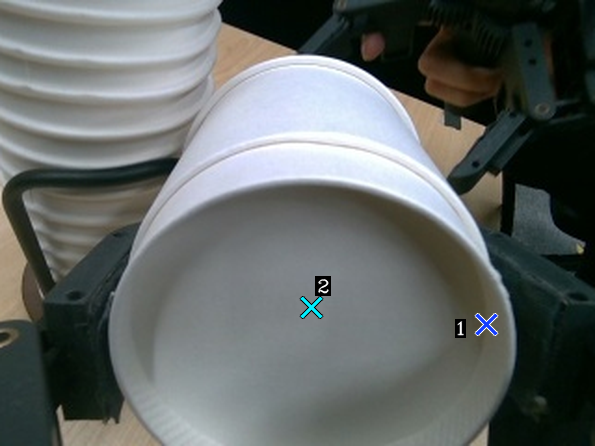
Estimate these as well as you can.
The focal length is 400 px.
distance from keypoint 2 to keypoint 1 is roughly 30 mm
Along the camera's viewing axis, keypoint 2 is 70 mm out.
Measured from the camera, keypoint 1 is 72 mm away.
